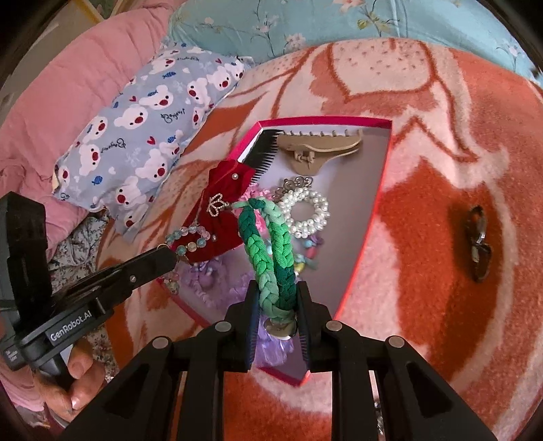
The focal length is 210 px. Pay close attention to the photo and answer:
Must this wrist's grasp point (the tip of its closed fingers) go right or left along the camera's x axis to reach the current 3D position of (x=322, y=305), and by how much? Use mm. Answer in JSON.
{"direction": "right", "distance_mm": 22}

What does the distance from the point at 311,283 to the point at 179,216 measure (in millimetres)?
242

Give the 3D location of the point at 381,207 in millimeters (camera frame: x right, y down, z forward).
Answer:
(103, -25, 184)

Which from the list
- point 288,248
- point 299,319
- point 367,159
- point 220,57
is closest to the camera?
point 299,319

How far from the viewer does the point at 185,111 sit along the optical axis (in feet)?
1.223

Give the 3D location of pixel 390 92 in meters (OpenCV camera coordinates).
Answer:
(0.179, -0.220, 0.235)

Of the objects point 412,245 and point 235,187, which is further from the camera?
point 235,187

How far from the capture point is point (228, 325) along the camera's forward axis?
7.8cm

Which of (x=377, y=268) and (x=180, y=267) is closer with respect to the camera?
(x=377, y=268)

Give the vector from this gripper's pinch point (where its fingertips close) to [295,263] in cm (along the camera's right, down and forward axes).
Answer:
(1.6, -0.9, 5.8)

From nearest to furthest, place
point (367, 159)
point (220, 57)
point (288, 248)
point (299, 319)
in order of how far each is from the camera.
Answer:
point (299, 319)
point (288, 248)
point (367, 159)
point (220, 57)

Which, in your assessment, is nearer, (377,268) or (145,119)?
(377,268)

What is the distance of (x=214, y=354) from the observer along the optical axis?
6.2cm

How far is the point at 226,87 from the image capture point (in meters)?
0.431

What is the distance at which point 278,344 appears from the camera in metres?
0.132

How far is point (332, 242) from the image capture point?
18.6 centimetres

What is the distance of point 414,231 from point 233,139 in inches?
12.91

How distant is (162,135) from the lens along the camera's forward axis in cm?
35.2

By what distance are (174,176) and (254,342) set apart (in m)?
0.408

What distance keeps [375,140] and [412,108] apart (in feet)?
0.344

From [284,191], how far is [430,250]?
0.164 meters

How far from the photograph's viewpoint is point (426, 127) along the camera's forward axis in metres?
0.198

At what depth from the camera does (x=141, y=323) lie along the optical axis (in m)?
0.215

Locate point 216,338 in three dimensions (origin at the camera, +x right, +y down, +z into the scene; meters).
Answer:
(-0.023, 0.040, 0.071)

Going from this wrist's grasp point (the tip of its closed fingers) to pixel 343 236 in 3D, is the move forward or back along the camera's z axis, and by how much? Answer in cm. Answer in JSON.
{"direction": "forward", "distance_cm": 5.5}

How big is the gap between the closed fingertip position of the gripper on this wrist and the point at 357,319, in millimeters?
75

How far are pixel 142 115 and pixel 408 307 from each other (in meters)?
0.518
